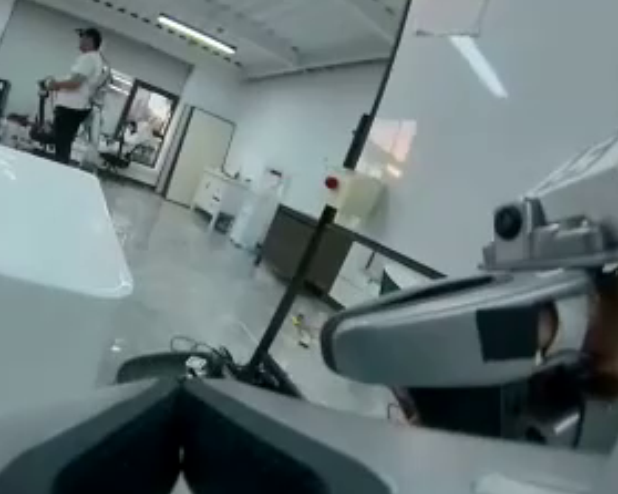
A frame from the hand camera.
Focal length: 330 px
How far away does the spot at x=3, y=52 sit from the point where this was shot?
Answer: approx. 290 centimeters
Which one is less deep in the scene, the spot at x=324, y=3 or the spot at x=178, y=189?
Answer: the spot at x=324, y=3
Compared with the spot at x=242, y=326, is the spot at x=173, y=18 closer to the camera? Answer yes or no.
Answer: no
Quick one: depth of the spot at x=25, y=98?
Answer: approx. 331 centimeters
